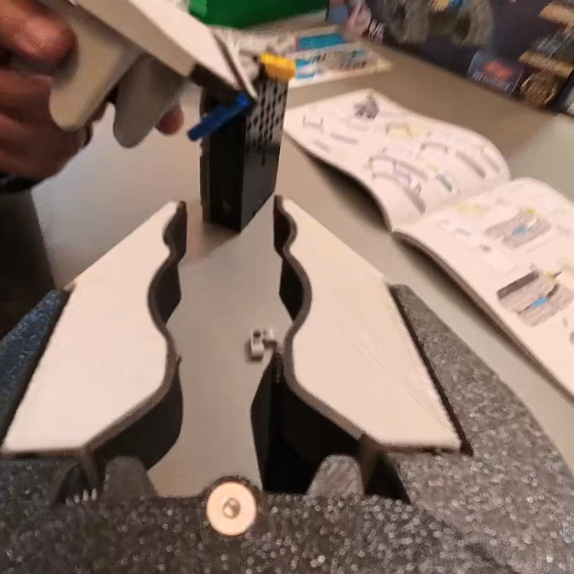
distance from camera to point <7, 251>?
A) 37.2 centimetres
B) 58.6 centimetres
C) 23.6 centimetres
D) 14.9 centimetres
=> C)
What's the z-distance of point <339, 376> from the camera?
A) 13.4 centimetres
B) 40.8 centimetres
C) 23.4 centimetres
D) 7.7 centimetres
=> D)
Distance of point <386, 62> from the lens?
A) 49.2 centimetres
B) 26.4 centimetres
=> A)
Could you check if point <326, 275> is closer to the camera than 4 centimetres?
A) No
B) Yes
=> A)
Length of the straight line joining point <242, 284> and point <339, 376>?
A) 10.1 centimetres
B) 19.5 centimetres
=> B)
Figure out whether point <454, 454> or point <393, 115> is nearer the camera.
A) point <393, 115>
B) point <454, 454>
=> B)
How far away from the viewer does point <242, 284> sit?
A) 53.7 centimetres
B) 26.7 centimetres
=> B)
